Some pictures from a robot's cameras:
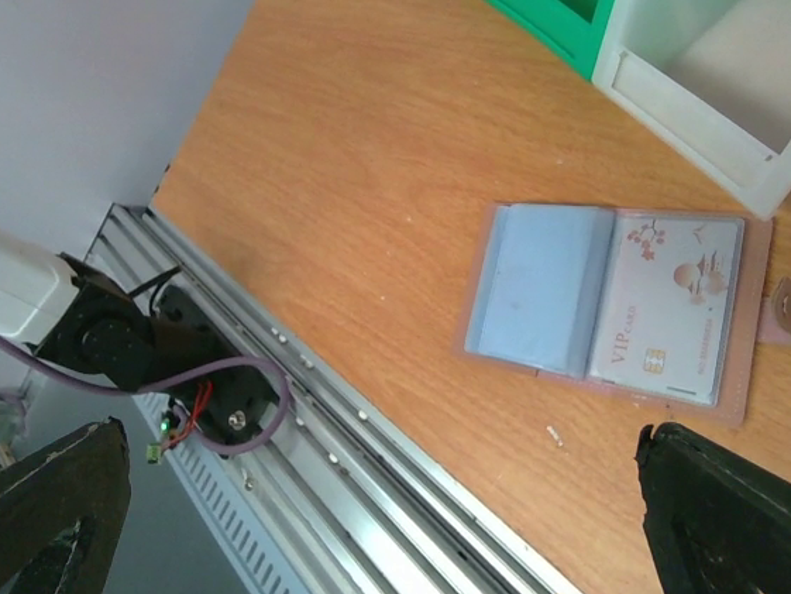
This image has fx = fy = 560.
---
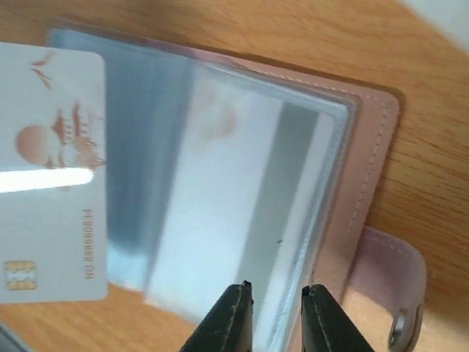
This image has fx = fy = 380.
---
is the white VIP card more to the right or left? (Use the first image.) right
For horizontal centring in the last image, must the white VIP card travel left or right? right
